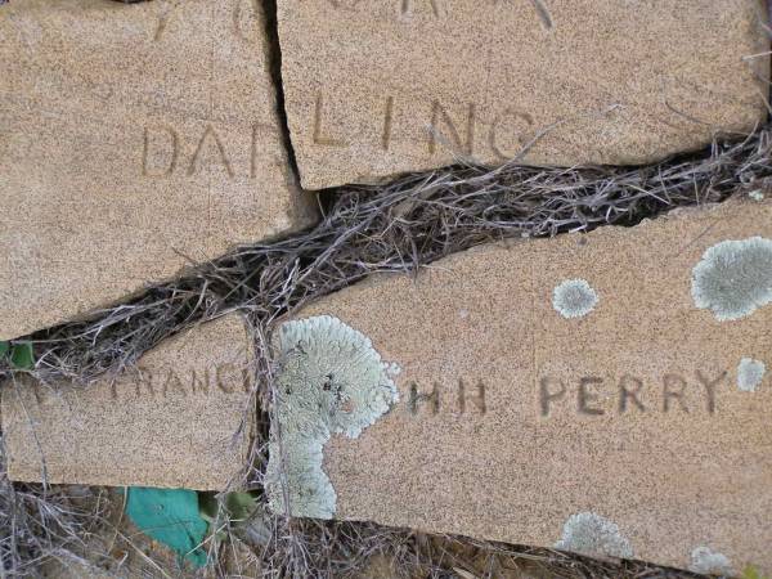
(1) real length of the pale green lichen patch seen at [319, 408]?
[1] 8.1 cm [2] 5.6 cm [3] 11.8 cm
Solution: 3
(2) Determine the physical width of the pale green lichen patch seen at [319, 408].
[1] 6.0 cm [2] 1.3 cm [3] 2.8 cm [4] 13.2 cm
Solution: 1
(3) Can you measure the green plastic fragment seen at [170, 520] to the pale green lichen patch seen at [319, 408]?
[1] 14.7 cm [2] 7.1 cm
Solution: 1
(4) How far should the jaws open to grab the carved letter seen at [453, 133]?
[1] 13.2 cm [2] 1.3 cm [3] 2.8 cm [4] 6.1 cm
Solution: 3
